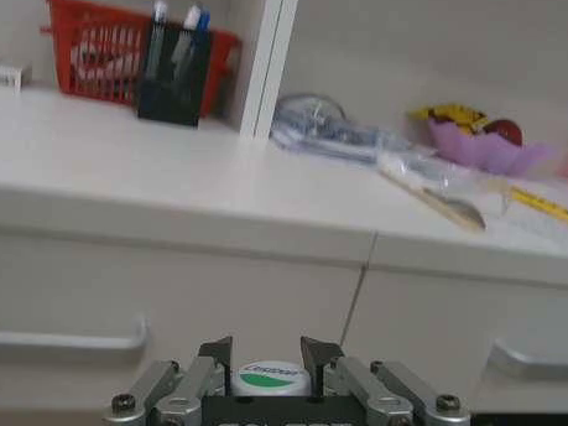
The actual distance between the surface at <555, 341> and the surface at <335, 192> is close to 21.7 centimeters.
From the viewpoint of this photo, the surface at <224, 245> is 30.7 centimeters away.
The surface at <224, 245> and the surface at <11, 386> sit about 17.3 centimeters from each other.
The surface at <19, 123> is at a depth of 40.4 centimeters.
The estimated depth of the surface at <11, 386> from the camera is 30.2 centimeters.
